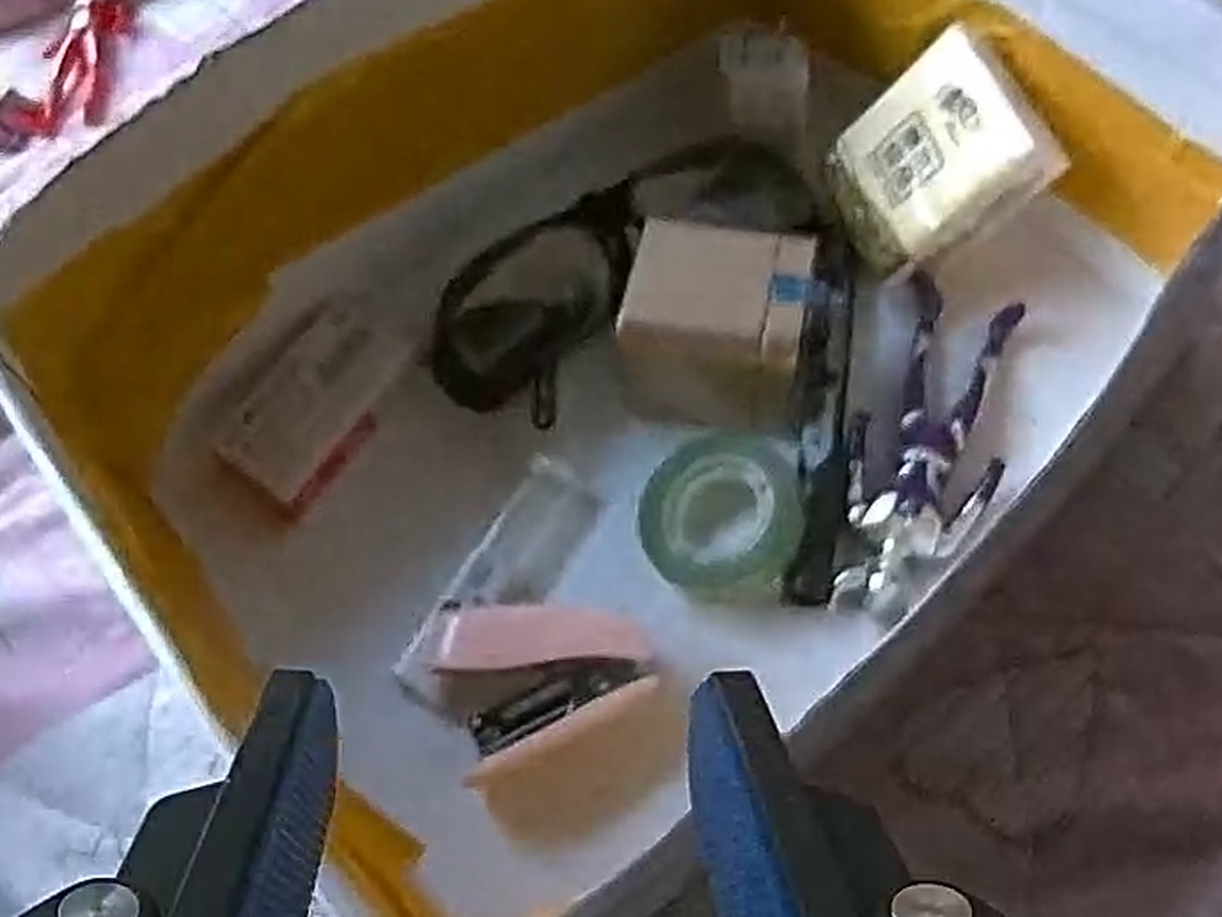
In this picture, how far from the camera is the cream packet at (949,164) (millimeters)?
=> roughly 316 mm
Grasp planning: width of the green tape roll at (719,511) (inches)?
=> roughly 1.9 in
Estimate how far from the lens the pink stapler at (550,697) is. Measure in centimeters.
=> roughly 28.3 cm
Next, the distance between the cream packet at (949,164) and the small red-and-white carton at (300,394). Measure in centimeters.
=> roughly 22.3 cm
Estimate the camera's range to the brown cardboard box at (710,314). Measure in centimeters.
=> roughly 30.8 cm
